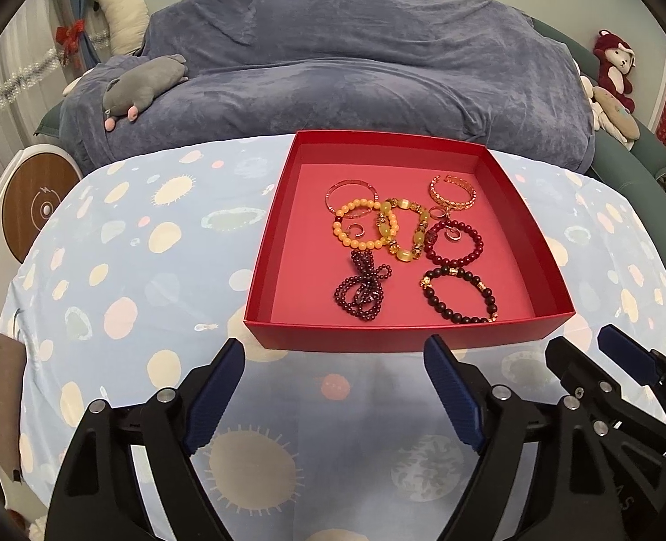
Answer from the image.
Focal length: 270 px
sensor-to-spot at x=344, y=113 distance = 27.3 inches
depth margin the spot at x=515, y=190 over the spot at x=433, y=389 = 2.2 inches
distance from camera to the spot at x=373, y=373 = 7.1 inches
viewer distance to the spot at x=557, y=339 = 3.9 inches
